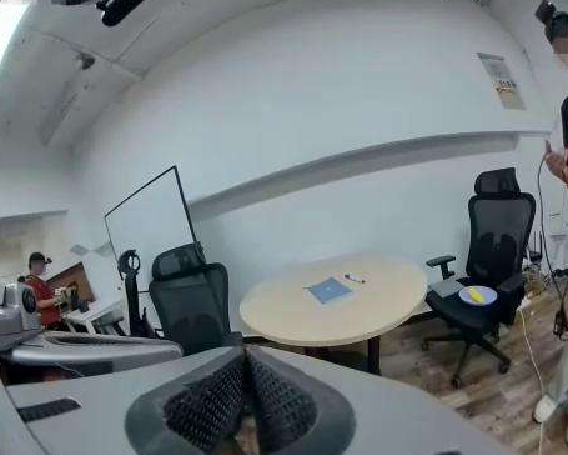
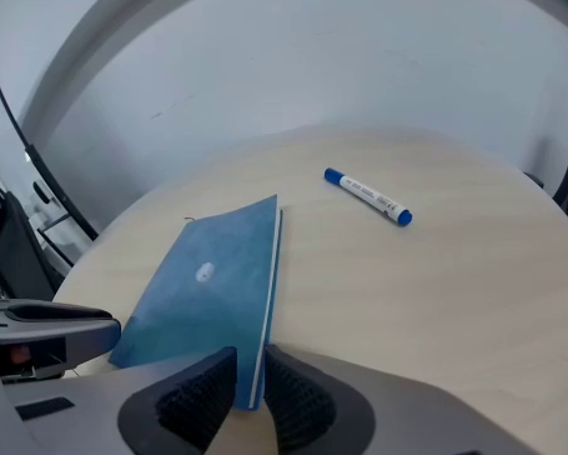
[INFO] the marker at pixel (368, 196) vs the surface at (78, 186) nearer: The marker at pixel (368, 196).
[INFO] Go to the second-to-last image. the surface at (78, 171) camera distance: 1.64 m.
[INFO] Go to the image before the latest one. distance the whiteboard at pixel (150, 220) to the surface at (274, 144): 1.16 m.
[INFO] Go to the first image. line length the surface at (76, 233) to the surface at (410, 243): 3.96 m.
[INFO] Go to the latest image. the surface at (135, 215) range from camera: 0.42 m.
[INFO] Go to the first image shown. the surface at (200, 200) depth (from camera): 1.51 m.
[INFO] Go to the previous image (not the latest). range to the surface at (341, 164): 1.53 m.
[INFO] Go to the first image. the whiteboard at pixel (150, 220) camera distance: 1.30 m.
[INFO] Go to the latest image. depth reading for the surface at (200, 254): 0.20 m.
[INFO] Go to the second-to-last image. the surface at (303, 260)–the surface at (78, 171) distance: 3.16 m.
